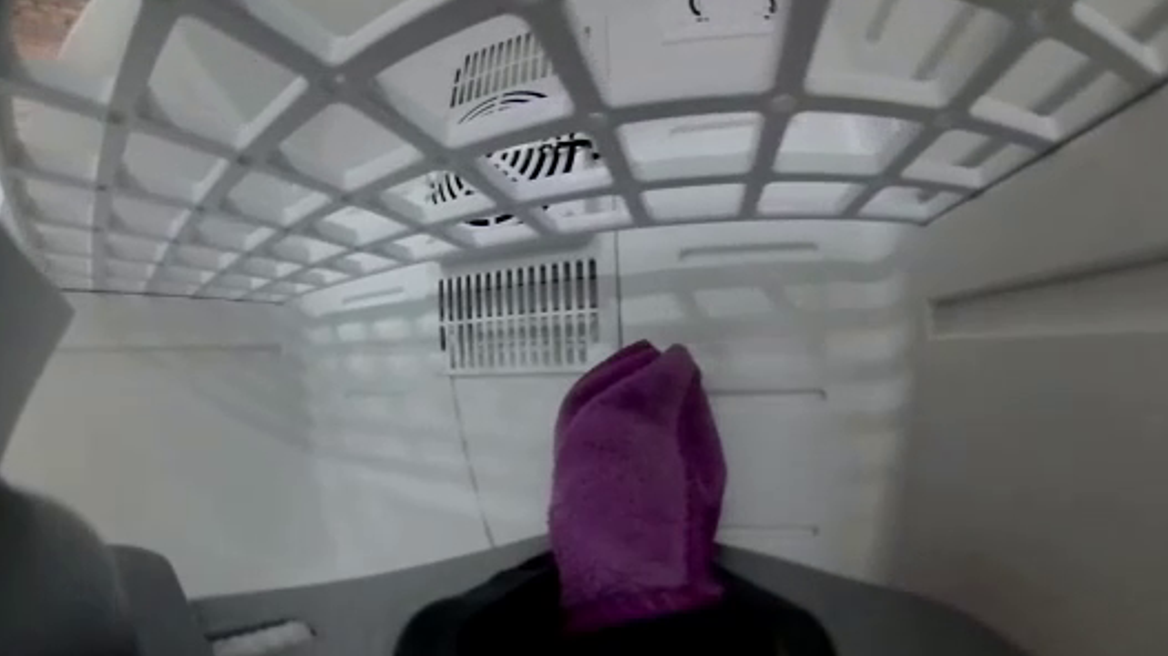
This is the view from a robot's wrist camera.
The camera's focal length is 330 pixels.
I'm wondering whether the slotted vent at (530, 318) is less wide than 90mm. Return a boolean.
true
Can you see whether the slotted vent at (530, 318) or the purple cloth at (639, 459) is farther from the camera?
the slotted vent
